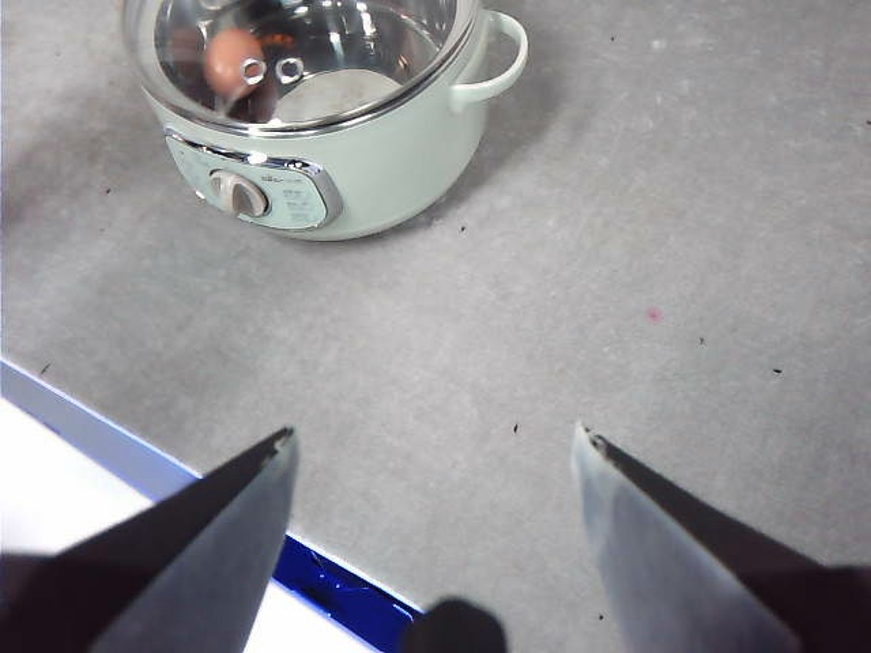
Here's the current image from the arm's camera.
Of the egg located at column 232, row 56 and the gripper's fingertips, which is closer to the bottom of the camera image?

the gripper's fingertips

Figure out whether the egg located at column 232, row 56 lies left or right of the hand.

left

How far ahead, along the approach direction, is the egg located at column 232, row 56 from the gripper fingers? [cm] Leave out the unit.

37.5

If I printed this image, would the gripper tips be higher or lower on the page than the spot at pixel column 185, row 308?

lower

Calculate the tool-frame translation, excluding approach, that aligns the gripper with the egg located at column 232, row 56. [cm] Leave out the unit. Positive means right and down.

-15.5, -9.2

